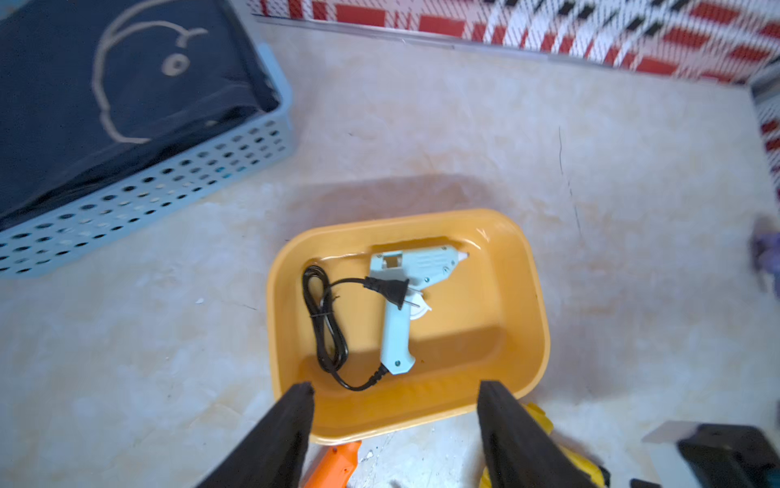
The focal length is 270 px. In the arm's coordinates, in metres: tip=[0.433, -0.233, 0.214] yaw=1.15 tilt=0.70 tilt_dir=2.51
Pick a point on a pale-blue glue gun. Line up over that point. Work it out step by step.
Pale-blue glue gun: pixel (415, 266)
Going straight down, the gripper lands at: (361, 335)
Error right in the picture: about 0.053 m
Error up in the picture: about 0.065 m
Picture right, in the arm's axes = (cos(yaw), sin(yaw)) = (cos(1.15), sin(1.15)) = (0.408, 0.913)
Picture up, in the arm's axes = (-sin(yaw), cos(yaw)) = (-0.913, 0.408)
Move = error right * picture right + error up * picture up = 0.053 * (0.408, 0.913) + 0.065 * (-0.913, 0.408) = (-0.038, 0.075) m
Target = tip + move = (0.433, -0.233) + (-0.038, 0.075) = (0.395, -0.158) m
Distance to move = sqrt((-0.038)^2 + 0.075^2) = 0.084 m
Lined up before the move (within 0.02 m)? 0.084 >= 0.02, so no
